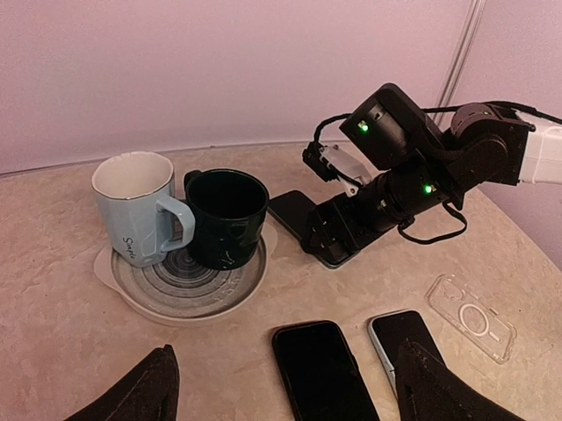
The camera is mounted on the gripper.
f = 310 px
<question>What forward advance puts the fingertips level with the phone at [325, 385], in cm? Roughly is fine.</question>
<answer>10 centimeters</answer>
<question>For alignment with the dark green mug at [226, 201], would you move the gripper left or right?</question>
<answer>left</answer>
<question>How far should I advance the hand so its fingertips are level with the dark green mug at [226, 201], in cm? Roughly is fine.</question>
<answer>28 centimeters</answer>
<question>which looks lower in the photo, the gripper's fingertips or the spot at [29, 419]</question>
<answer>the spot at [29, 419]</answer>
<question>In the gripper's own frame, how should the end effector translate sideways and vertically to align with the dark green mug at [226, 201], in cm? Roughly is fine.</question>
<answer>7 centimeters to the left, then 7 centimeters down</answer>
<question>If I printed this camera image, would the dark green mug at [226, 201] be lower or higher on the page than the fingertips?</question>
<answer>higher</answer>
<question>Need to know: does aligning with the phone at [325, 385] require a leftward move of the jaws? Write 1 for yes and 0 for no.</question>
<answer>0</answer>
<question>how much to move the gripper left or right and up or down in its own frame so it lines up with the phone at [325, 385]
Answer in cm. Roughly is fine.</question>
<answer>4 centimeters to the right, then 18 centimeters down</answer>
